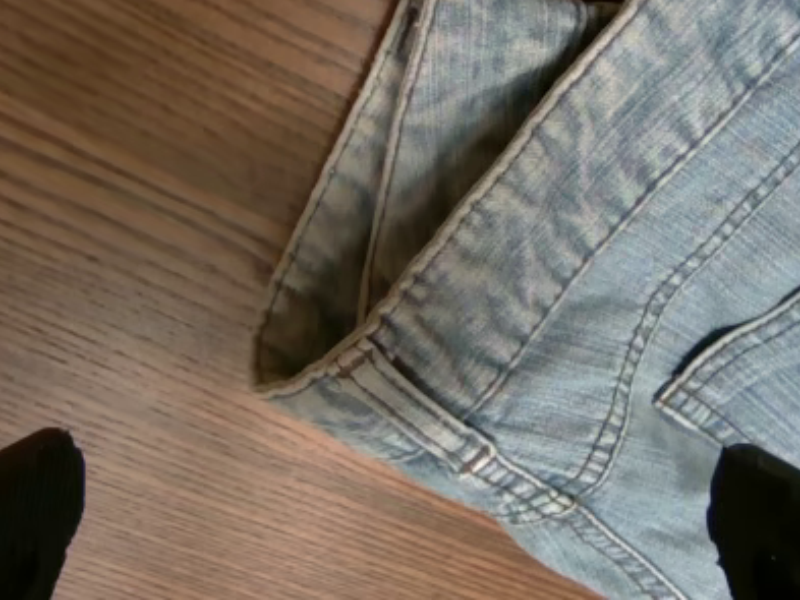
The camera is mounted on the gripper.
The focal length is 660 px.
The left/right displacement of the denim relative to the tool tip is 79 mm to the right.
The remaining forward travel before the fingers are even with the denim is 102 mm.
